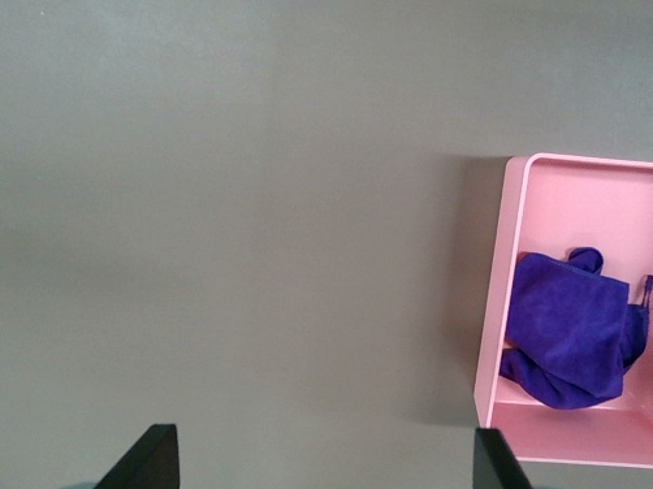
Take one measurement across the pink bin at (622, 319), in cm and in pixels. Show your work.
Real size: about 33.5 cm
Opposite edges: (602, 464), (645, 162)
Size in pixels = sqrt((645 - 602)^2 + (464 - 162)^2) = 305 px
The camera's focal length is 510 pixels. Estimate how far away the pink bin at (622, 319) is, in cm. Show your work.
Depth = focal length * real size / size in pixels = 510 * 33.5 / 305 = 56.0 cm
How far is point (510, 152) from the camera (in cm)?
55.2
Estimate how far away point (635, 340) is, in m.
0.592
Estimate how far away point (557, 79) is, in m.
0.532
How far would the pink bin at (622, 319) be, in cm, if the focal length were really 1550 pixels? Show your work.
Depth = focal length * real size / size in pixels = 1550 * 33.5 / 305 = 170.2 cm
